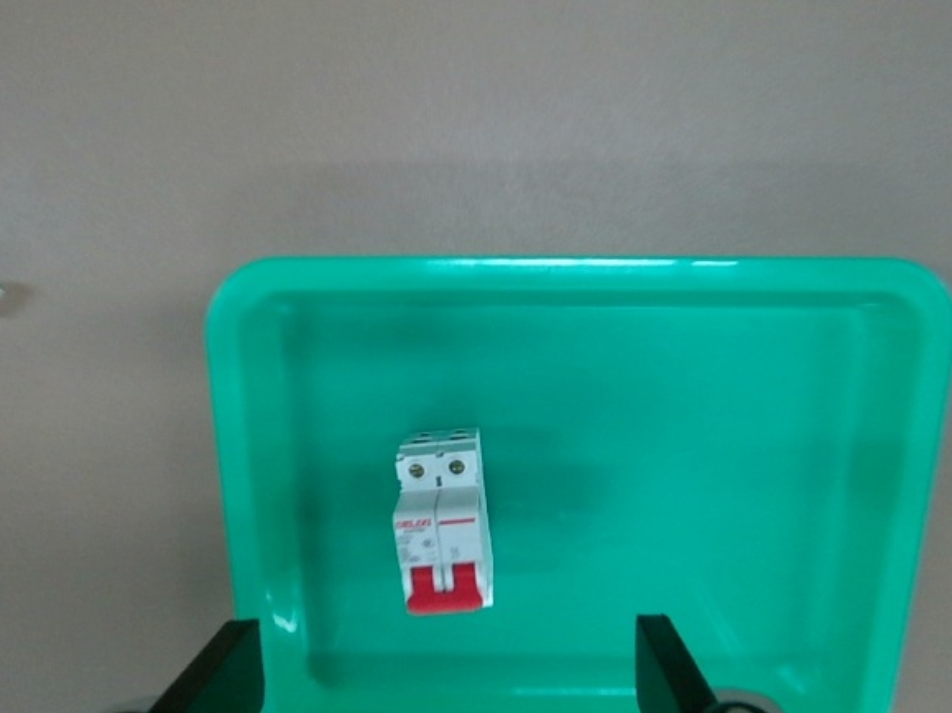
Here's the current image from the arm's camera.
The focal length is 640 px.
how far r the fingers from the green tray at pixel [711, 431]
19.7 cm
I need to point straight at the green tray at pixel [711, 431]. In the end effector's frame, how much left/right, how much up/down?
right 12.1 cm and up 2.5 cm
